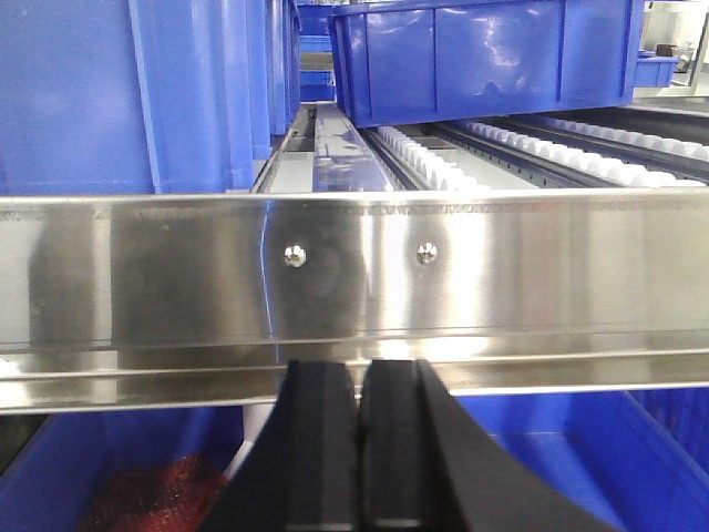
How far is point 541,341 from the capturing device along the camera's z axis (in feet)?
0.834

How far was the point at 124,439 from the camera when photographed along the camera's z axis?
85.6 cm

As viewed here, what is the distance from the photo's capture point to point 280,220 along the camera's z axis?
0.228 meters

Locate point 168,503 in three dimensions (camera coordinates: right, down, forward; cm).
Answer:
(-26.9, 37.3, 80.3)

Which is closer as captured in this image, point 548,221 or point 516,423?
point 548,221

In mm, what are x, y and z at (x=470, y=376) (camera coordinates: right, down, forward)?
(53, 59, 251)

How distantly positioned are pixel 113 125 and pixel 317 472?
207 mm

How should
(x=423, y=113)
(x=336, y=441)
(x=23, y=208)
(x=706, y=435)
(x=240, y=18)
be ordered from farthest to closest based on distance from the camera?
(x=423, y=113), (x=706, y=435), (x=240, y=18), (x=23, y=208), (x=336, y=441)

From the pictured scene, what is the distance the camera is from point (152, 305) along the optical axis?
23.5 centimetres

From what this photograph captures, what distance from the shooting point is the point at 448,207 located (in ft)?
0.754

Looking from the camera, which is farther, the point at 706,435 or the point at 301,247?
the point at 706,435

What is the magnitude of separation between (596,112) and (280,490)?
0.919 m

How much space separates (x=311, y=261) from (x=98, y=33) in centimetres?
12.6

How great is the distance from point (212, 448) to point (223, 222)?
76.1cm

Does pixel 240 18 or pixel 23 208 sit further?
pixel 240 18

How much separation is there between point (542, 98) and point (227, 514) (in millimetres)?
851

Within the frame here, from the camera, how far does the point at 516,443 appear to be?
92.2 centimetres

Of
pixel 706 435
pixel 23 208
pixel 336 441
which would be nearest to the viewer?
pixel 336 441

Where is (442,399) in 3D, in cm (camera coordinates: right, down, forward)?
(1.5, 2.6, 9.3)

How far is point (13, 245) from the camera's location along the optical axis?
9.02 inches

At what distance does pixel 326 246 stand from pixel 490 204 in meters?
0.072

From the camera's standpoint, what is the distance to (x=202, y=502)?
0.802 m

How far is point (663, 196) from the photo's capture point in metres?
0.232
